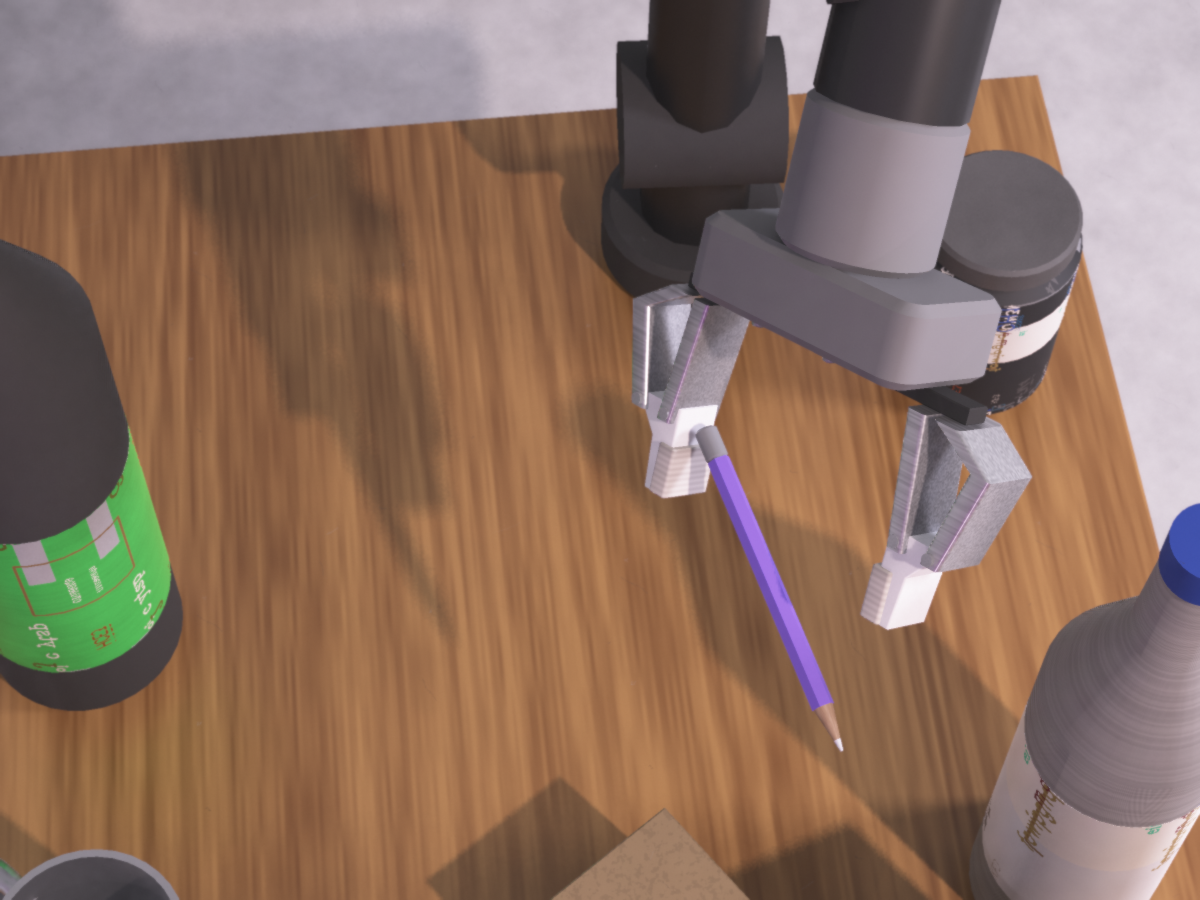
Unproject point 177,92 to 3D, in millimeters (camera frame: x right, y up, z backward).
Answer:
(-382, 323, -2185)

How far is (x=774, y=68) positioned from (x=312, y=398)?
0.27m

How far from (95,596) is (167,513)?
13.5 centimetres

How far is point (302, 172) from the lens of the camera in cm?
123.5

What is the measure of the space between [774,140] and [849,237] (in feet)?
1.03

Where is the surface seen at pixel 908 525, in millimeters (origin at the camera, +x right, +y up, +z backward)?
(102, -25, -797)

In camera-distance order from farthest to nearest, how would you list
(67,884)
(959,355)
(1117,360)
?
(1117,360)
(67,884)
(959,355)

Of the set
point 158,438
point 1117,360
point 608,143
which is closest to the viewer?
point 158,438

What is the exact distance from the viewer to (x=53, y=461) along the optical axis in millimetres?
909

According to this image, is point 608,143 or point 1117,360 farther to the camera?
point 1117,360

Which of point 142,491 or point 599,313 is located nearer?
point 142,491

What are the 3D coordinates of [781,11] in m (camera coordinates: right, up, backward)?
(0.168, 0.407, -2.240)

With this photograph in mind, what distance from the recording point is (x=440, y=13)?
7.334ft

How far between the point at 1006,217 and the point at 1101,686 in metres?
0.29

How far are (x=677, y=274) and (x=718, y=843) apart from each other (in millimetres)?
280

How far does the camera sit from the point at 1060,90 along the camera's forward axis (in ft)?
7.20

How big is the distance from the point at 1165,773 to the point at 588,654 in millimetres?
315

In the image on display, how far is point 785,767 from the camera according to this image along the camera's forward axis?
106.9 centimetres

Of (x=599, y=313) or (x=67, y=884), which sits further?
(x=599, y=313)

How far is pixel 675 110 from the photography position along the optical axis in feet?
3.56

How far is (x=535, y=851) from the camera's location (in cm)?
104.7

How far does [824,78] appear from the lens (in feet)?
2.59

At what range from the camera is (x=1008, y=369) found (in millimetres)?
1124
